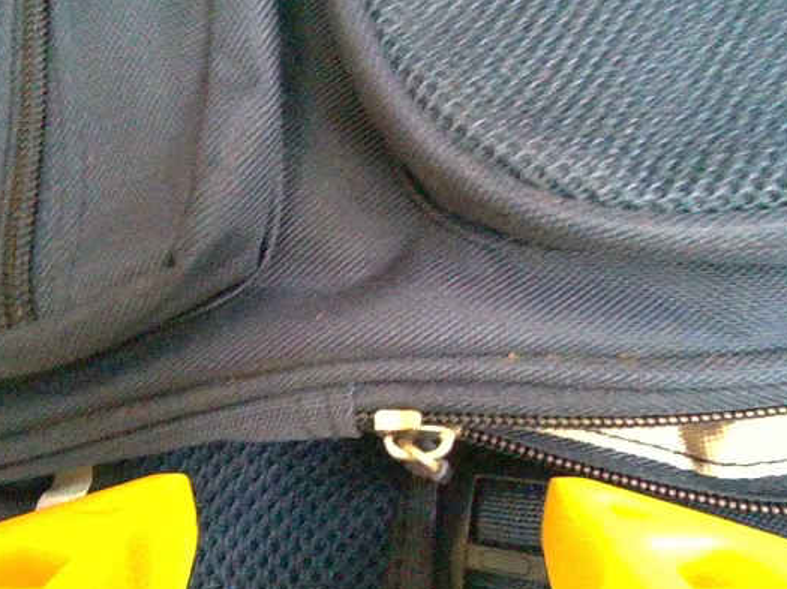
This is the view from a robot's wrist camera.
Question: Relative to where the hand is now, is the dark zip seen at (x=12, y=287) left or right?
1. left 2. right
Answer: 1

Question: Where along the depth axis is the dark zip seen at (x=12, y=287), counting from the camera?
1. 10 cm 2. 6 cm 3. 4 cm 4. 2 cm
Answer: 1

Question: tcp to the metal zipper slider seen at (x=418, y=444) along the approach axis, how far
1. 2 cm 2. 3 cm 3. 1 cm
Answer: 3

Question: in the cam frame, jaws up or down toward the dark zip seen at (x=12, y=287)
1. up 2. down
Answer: 1

